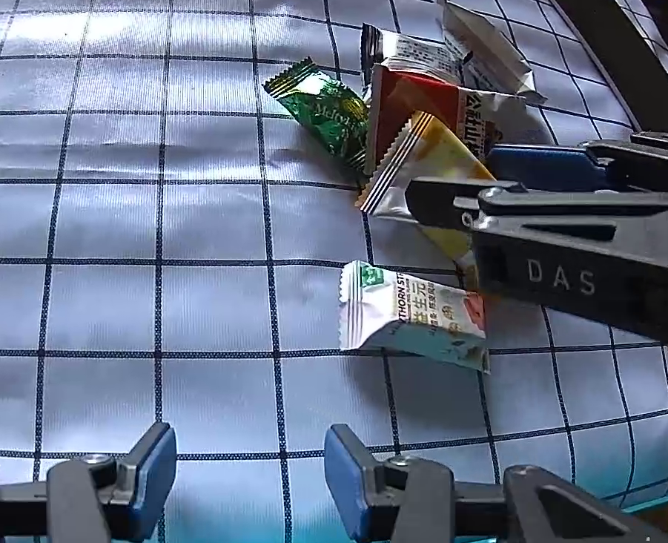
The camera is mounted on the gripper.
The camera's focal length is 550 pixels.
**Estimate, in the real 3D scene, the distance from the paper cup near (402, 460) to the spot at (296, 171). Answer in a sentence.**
I can't see the paper cup here.

**Locate the table and estimate the distance from the camera (metres).**
(19, 185), 0.192 metres

**I'd like to know the distance between the spot at (663, 5) and the spot at (483, 454). Answer in a sentence.**
My estimate is 1.343 metres.

